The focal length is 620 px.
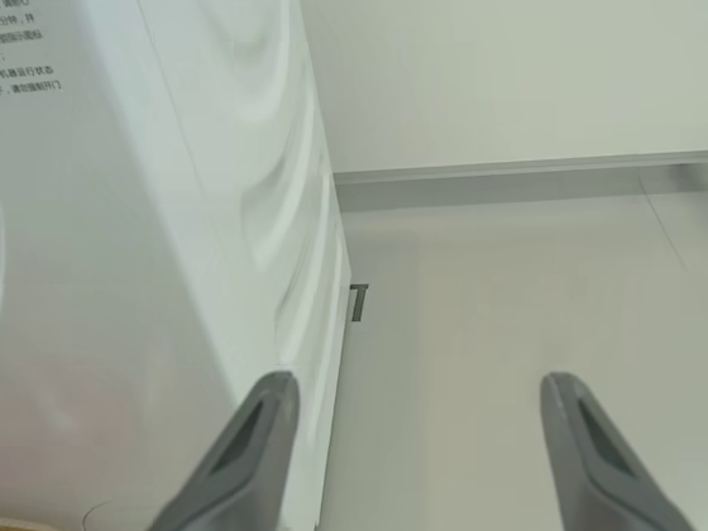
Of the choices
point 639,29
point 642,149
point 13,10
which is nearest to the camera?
point 13,10

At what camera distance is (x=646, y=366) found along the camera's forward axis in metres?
0.66

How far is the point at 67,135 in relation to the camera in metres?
0.28

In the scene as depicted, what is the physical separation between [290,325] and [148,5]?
26.6 cm

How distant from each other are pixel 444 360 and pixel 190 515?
2.125 feet

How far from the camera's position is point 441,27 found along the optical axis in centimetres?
82.3

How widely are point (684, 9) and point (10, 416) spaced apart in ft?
2.76

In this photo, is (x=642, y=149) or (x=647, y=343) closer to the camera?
(x=647, y=343)

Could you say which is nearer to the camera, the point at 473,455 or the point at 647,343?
the point at 473,455

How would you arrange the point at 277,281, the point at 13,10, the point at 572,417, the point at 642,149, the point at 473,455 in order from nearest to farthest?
the point at 572,417 < the point at 13,10 < the point at 277,281 < the point at 473,455 < the point at 642,149

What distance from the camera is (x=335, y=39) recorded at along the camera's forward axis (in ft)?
2.78

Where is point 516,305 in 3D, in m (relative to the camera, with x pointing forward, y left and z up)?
(0.771, -0.204, -0.050)

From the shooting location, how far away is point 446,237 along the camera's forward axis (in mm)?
922

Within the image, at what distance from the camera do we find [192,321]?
0.34 metres

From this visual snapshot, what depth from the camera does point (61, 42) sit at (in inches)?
10.06

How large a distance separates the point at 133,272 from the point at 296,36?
0.35 meters

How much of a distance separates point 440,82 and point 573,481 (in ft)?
2.74

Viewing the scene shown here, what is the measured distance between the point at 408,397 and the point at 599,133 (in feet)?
1.61

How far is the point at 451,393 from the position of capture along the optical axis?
0.66m

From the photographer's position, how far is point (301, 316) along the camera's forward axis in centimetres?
54.2

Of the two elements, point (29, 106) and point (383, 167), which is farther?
point (383, 167)

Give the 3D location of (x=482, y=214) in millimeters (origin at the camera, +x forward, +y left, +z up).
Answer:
(958, -197, 78)

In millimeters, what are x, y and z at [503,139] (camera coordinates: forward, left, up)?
(907, -216, 180)
